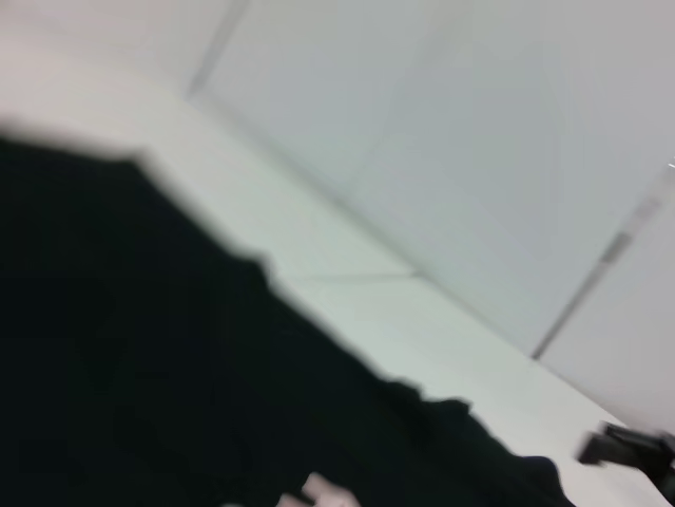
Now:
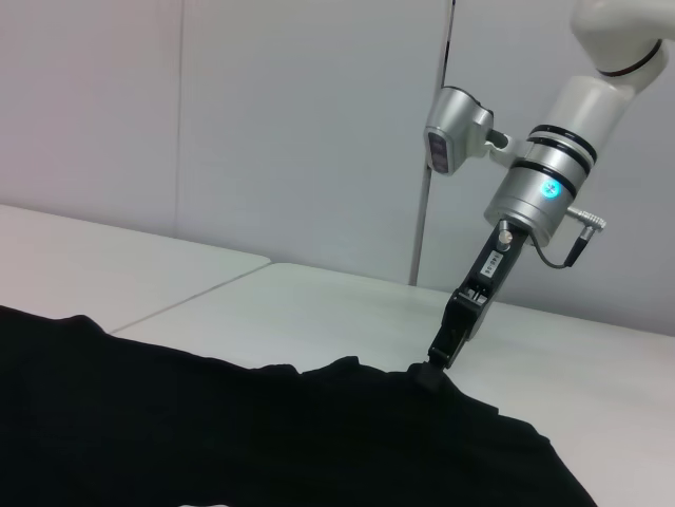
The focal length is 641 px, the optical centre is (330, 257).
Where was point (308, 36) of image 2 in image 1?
[525, 93]
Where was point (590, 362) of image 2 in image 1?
out of view
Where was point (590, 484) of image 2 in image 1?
out of view
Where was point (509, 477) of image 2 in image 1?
out of view
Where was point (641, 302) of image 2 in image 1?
out of view
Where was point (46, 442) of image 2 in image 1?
[209, 377]
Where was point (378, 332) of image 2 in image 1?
[491, 394]
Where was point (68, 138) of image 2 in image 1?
[266, 101]
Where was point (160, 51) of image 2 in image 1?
[381, 56]
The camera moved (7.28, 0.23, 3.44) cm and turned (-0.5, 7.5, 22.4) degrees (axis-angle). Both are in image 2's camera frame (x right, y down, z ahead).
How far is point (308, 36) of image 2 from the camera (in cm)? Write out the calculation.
Match in image 1: (525, 93)
Lens distortion: small
Corrected for the turn = (525, 93) rotated by (0.5, -7.5, -22.4) degrees = (363, 46)
Shift in x = 363 - 308 = 55 px
Pixels from centre = 363 - 330 = 33 px
Depth = (focal length * move right - pixels from centre * move ahead) / shift = (641 * 7.28 - 33 * 3.44) / 55 = (4666.48 - 113.52) / 55 = 4552.96 / 55 = 82.8 cm
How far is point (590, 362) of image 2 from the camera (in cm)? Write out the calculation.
Match in image 1: out of view, so can't triangulate
Depth by eye ~ 64.1 cm
